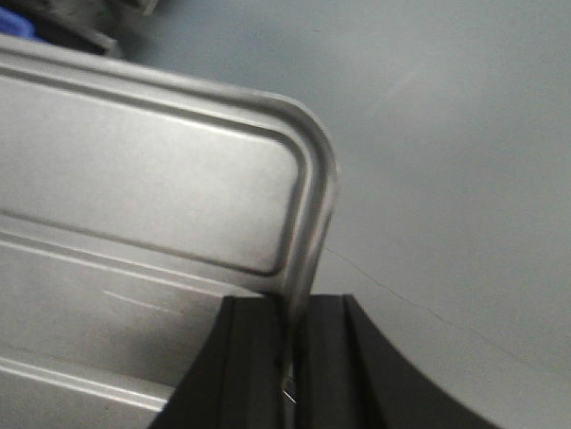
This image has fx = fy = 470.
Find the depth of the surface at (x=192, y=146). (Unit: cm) About 11.6 centimetres.
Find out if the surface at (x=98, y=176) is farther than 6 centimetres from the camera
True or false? True.
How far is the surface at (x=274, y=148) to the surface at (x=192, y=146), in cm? About 2.1 centimetres.
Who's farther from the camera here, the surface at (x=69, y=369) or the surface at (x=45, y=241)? The surface at (x=69, y=369).
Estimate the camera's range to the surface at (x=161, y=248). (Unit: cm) About 12.0 centimetres.
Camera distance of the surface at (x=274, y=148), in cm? About 11.3 centimetres.
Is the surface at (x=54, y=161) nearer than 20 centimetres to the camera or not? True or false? True.
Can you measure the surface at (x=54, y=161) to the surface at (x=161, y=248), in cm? About 3.5 centimetres.
